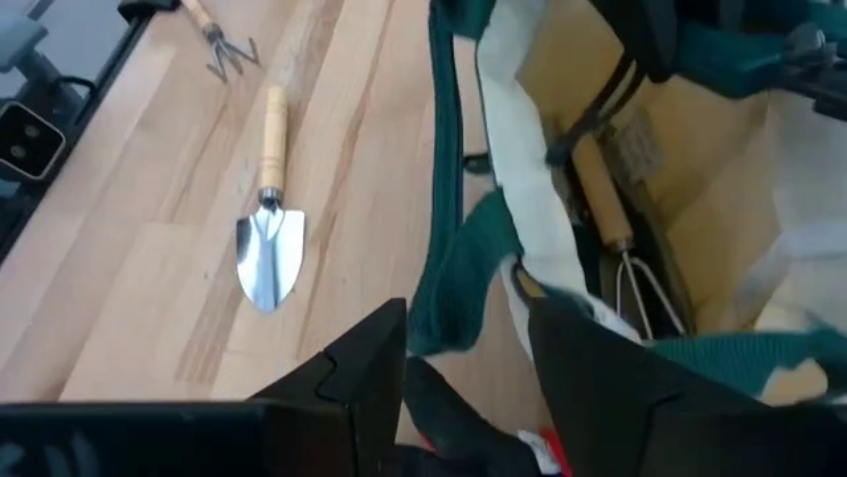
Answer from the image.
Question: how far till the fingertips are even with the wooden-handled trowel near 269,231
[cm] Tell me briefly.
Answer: 17.7 cm forward.

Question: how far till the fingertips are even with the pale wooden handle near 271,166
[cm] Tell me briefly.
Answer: 20.2 cm forward.

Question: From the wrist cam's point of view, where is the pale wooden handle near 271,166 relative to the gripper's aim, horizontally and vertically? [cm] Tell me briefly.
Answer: The offset is 11.8 cm left and 0.1 cm up.

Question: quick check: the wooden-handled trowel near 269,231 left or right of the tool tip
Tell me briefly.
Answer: I'd say left.

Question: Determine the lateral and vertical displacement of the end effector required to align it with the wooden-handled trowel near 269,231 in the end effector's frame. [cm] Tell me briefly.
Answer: Shift 11.6 cm left and 3.8 cm down.

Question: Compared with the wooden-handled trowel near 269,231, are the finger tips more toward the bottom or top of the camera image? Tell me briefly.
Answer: The finger tips are nearer the bottom of the camera image than the wooden-handled trowel near 269,231.

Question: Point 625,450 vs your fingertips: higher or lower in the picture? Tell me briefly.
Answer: In the picture, point 625,450 appears lower than the fingertips.

